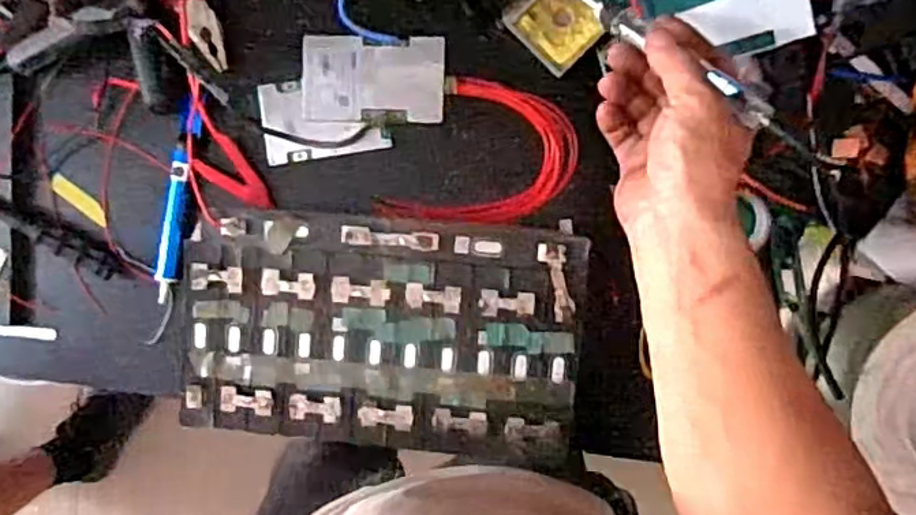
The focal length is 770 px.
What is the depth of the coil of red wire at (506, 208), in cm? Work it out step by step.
Edge pixels: (376, 203), (553, 202)
Real size ≈ 15.3 cm
Size in the image = √((553 - 376)² + (203 - 202)²) = 177 px
Depth = focal length · real size / size in the image = 770 · 15.3 / 177 = 66.6 cm
